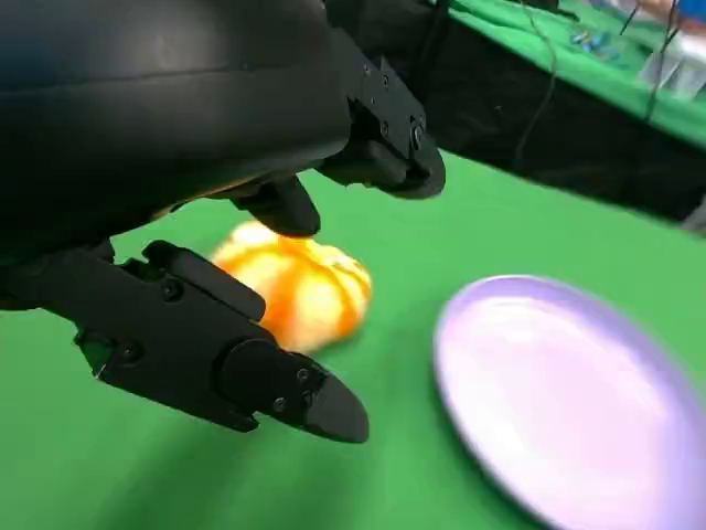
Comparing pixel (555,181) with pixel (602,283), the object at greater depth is pixel (555,181).
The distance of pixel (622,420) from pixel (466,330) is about 12.1 cm.
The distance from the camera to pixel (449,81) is 83.0 cm.
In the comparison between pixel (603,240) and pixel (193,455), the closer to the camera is pixel (193,455).
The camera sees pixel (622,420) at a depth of 29.3 cm.
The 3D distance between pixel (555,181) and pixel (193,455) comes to 84.4 cm.
